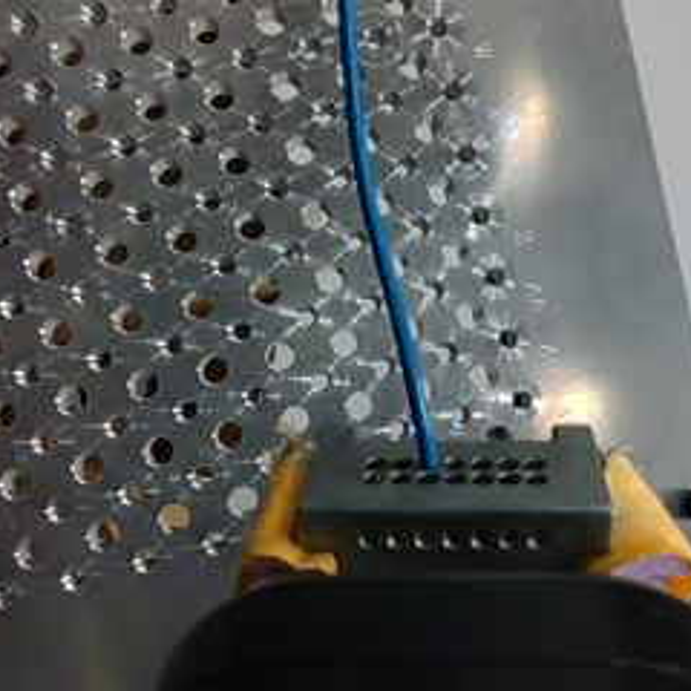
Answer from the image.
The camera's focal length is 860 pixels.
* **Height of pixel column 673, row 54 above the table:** 0.0 cm
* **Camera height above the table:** 27.8 cm
